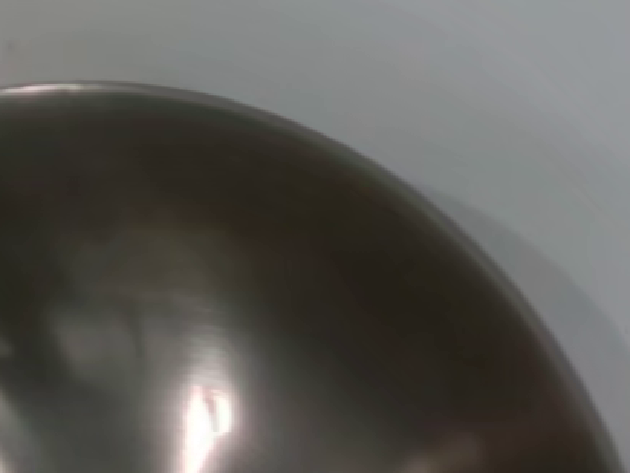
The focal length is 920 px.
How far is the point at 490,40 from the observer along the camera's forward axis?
29.4 cm

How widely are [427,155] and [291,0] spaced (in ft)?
0.235

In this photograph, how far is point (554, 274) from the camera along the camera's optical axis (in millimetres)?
265

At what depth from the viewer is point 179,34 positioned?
30.1 centimetres

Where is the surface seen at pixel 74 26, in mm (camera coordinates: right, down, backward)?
(-78, -68, -304)

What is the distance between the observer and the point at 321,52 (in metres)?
0.296

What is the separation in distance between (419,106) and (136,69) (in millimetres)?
91

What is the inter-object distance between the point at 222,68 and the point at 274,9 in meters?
0.027

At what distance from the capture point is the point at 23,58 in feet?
0.986

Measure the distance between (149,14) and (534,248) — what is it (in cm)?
14.5

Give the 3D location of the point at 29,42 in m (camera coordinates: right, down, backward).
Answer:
(-0.092, -0.063, -0.303)

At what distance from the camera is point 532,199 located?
0.896 feet

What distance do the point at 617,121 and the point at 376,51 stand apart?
78 mm

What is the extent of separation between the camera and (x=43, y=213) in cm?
25.4

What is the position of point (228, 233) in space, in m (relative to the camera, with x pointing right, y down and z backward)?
(-0.024, -0.001, -0.253)

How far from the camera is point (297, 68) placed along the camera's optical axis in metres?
0.294

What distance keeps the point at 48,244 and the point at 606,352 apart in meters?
0.156

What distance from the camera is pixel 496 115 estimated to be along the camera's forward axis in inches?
11.19
